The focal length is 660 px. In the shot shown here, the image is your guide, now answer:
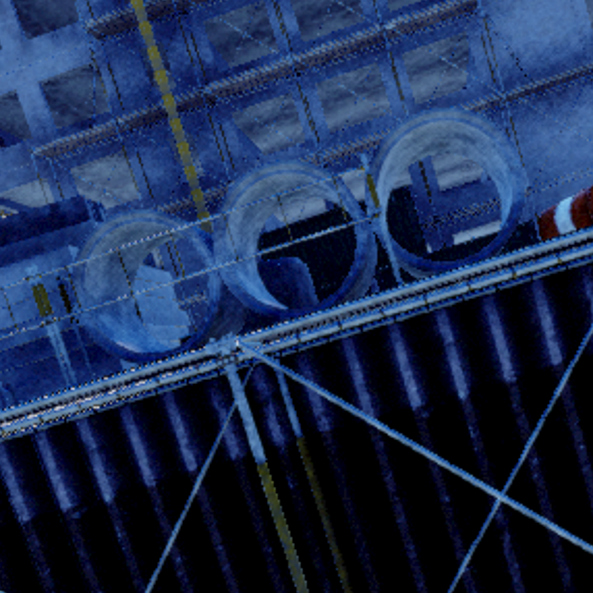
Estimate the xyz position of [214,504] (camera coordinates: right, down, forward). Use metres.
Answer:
(-0.87, 2.29, 7.11)

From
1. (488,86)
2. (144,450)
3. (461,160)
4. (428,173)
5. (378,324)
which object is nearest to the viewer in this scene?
(378,324)

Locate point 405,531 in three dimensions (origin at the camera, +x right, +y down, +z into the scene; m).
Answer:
(1.15, 2.50, 6.61)

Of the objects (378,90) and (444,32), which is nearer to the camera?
(444,32)

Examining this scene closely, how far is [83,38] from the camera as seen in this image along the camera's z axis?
34335 millimetres

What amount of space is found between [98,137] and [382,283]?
50.6 feet

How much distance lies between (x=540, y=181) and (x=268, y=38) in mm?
15847

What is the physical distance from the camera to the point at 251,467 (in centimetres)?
707

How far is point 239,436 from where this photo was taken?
7.10 m

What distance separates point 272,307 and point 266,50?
3287cm

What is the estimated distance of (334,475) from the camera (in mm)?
6814

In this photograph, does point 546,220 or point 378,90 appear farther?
point 378,90

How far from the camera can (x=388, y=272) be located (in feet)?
83.4

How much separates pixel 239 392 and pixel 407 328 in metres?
2.20

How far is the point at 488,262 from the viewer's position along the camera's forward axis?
5.06 metres

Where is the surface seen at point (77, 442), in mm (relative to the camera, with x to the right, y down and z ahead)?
(-2367, 1680, 7598)

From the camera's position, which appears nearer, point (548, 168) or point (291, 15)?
point (548, 168)

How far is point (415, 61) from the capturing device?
33.5 meters

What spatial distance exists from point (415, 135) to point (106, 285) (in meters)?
4.07

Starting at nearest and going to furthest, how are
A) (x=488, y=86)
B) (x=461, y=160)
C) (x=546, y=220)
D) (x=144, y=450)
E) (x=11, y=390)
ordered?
1. (x=144, y=450)
2. (x=546, y=220)
3. (x=11, y=390)
4. (x=488, y=86)
5. (x=461, y=160)

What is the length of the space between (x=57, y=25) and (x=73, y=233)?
30979mm

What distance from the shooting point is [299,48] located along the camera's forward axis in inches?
1267

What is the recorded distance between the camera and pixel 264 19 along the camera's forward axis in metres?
35.2
